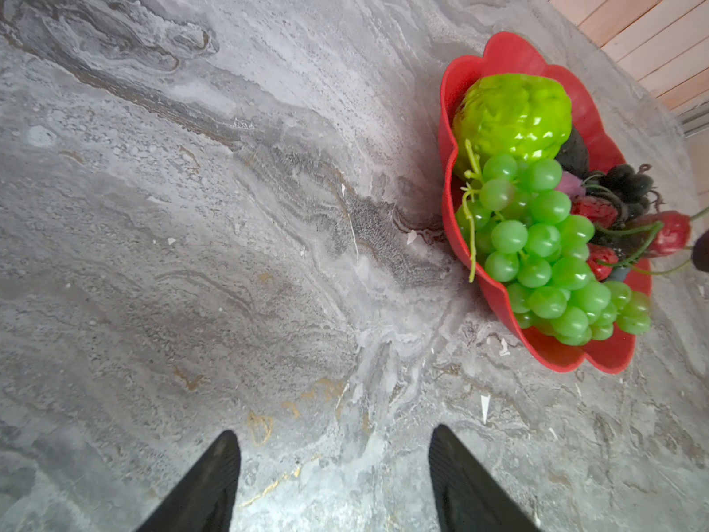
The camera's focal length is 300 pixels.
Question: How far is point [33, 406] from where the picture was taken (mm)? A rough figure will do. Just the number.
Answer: 112

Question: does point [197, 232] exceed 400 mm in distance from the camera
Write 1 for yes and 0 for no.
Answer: 0

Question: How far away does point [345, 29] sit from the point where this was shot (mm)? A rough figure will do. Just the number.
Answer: 239

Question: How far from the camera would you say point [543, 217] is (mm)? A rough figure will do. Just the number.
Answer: 181

